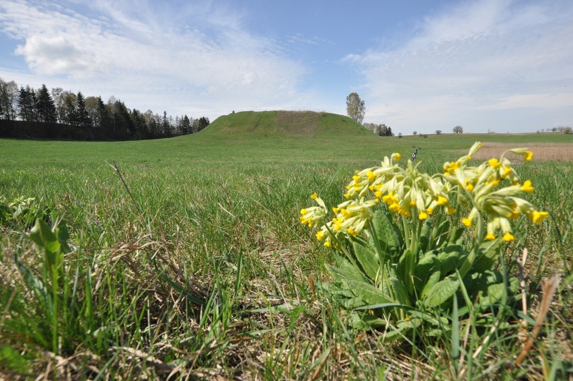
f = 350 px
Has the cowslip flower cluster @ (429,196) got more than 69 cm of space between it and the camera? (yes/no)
No

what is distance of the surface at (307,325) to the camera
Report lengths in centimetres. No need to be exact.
44 cm

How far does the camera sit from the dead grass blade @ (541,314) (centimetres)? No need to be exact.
31 cm

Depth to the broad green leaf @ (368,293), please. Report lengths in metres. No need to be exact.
0.44 m

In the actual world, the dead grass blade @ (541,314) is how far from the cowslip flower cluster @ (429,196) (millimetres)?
165 mm

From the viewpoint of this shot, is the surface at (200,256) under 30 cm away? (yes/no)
No

